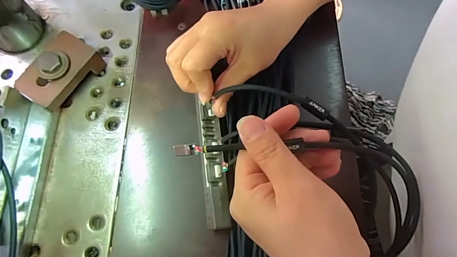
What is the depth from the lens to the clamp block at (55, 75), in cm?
30.4
